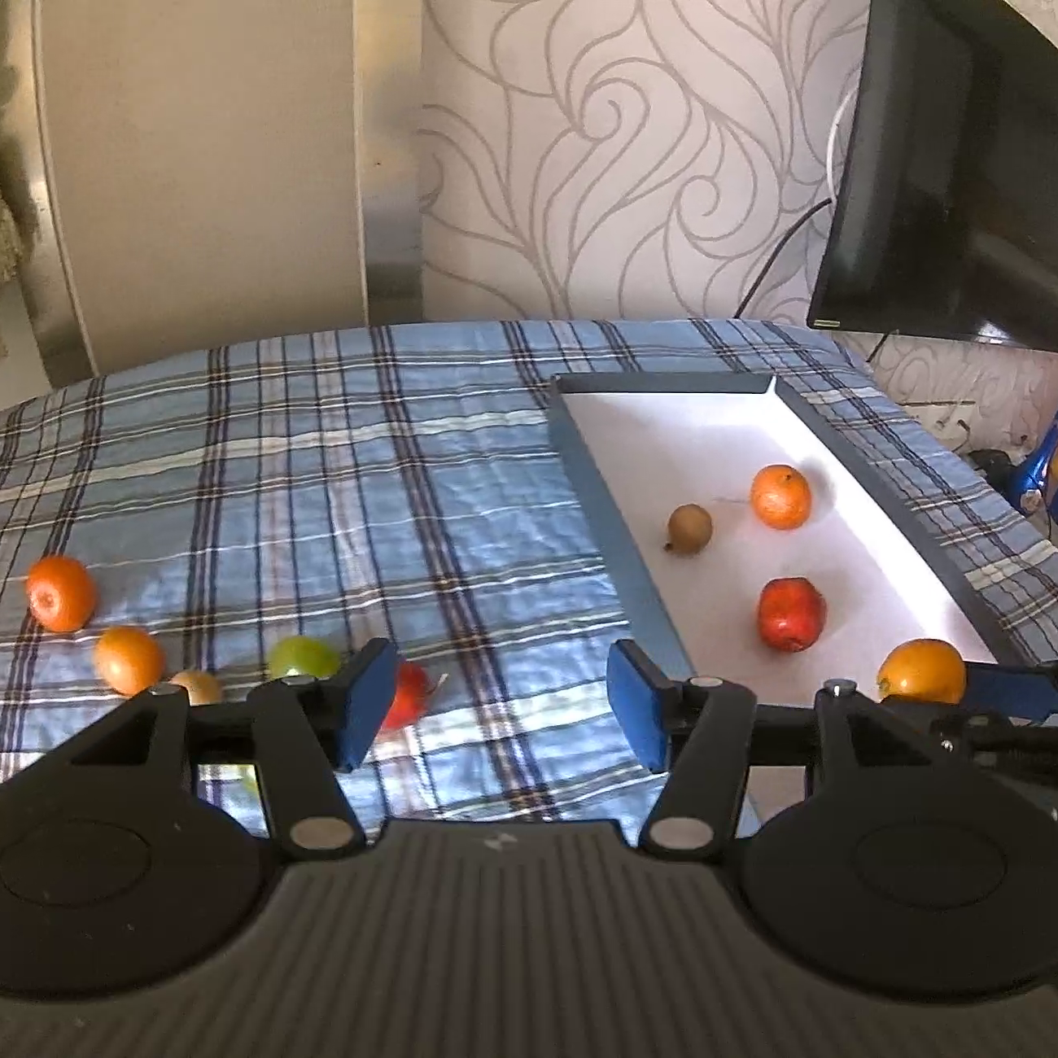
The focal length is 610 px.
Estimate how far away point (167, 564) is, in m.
0.290
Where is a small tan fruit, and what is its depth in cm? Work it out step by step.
Pixel: (692, 523)
Edge pixels: (687, 555), (693, 503)
Size in the image = sqrt((693 - 687)^2 + (555 - 503)^2) = 52 px
Real size ≈ 2.6 cm
Distance = focal length * real size / size in the image = 610 * 2.6 / 52 = 30.5 cm
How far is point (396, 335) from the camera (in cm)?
44.7
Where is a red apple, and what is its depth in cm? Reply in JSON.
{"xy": [791, 608], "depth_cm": 24.2}
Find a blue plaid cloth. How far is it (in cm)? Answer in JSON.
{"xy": [348, 487], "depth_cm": 34.3}
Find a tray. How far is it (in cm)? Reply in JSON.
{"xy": [647, 446], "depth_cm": 38.2}
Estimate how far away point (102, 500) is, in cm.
32.6
